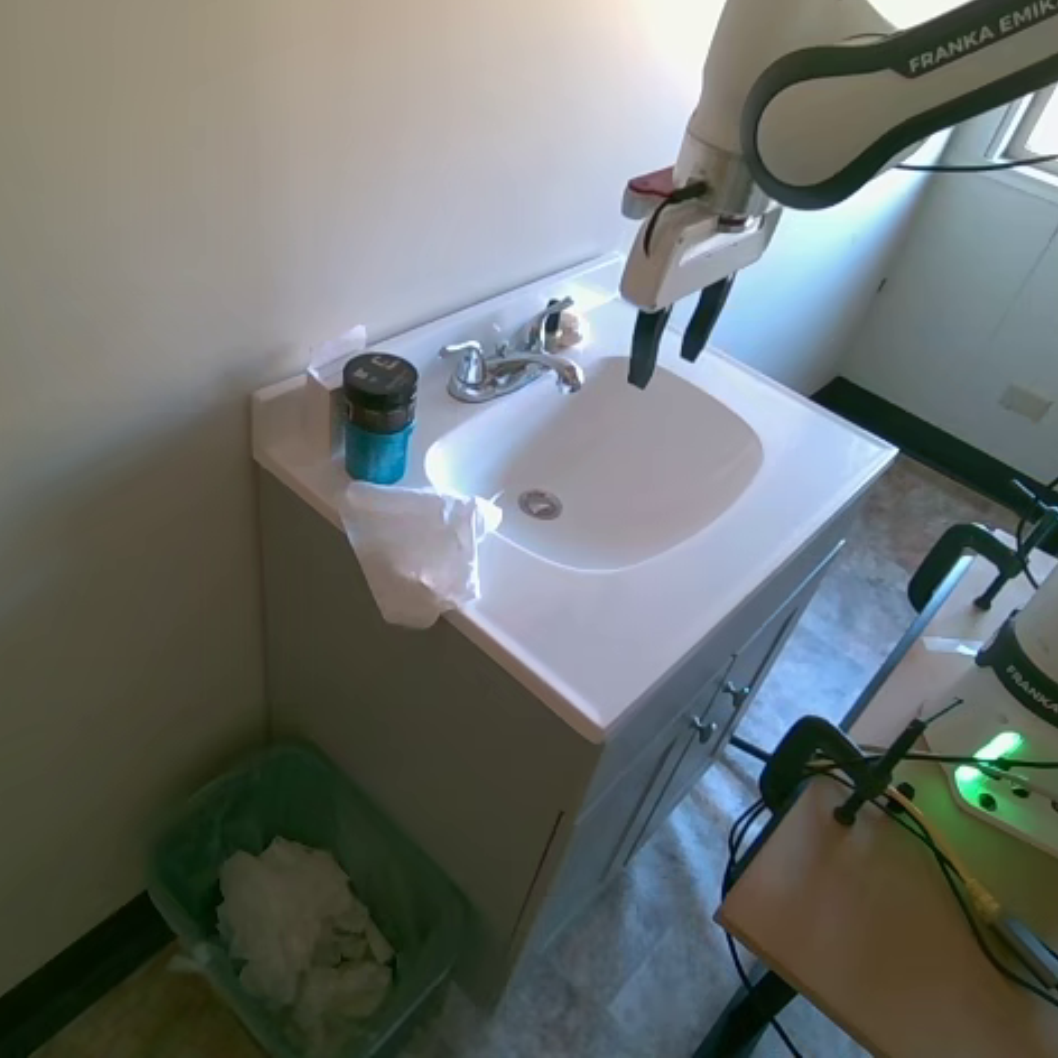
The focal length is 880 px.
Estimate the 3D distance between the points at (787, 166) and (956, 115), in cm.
9.8
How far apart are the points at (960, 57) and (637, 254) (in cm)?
25.6
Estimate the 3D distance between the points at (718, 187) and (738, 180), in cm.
1.6
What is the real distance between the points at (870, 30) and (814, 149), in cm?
12.9
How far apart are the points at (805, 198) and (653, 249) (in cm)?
13.6
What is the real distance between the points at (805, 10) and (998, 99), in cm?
17.0
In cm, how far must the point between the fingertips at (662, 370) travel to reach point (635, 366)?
5.4
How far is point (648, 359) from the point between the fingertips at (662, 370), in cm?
6.4
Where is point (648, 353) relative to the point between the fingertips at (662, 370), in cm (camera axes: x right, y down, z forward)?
-2.6, -0.5, -6.3
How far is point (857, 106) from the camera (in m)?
0.54
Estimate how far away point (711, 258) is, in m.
0.76
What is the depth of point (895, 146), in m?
0.55
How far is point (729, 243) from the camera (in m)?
0.77
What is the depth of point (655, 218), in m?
0.68
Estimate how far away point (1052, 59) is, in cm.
49.1
